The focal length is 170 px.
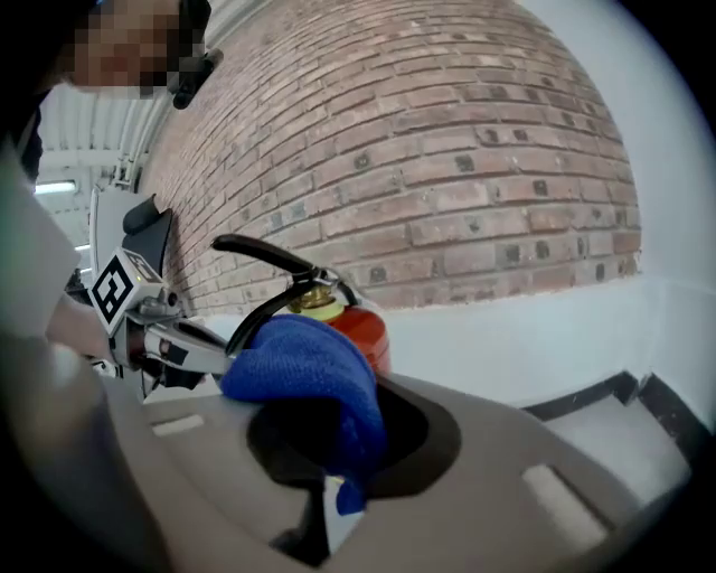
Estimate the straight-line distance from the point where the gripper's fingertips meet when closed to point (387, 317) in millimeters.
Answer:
272

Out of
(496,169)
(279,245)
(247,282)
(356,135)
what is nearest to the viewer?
(496,169)

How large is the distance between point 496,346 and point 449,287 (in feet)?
0.542

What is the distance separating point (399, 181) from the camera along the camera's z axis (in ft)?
0.992

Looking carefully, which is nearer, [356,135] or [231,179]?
[356,135]

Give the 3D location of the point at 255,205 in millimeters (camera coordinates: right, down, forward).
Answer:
(-310, -242, 430)

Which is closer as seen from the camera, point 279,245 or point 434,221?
point 434,221

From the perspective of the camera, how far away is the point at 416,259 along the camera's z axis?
1.075 feet

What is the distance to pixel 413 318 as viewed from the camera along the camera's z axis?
349 mm

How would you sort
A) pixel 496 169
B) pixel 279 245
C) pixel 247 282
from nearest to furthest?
1. pixel 496 169
2. pixel 279 245
3. pixel 247 282

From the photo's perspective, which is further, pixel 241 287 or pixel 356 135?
pixel 241 287

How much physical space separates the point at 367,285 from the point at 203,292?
832mm

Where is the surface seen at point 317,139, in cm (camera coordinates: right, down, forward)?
(-10.3, -35.9, 32.9)

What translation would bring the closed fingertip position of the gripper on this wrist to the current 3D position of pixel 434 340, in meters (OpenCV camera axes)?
(0.167, 0.063, 0.226)

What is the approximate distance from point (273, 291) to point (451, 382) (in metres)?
0.524

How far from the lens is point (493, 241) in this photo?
27.0 centimetres

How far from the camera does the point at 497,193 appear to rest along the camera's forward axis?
0.808 feet

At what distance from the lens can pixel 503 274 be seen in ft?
0.904

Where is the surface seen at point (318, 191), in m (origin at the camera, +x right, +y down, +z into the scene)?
(-0.096, -0.222, 0.361)

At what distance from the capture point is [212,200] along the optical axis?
502mm

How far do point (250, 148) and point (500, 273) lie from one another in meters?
0.767

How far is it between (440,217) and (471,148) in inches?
6.41

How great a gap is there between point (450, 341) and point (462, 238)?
21.1 cm

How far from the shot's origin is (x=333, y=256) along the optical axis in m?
0.384

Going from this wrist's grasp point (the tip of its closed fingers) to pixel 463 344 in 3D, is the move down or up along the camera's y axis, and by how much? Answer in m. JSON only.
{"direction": "down", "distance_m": 0.068}

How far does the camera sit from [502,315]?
0.925 ft

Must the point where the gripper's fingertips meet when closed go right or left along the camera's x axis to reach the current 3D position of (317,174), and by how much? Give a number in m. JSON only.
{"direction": "left", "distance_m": 0.093}
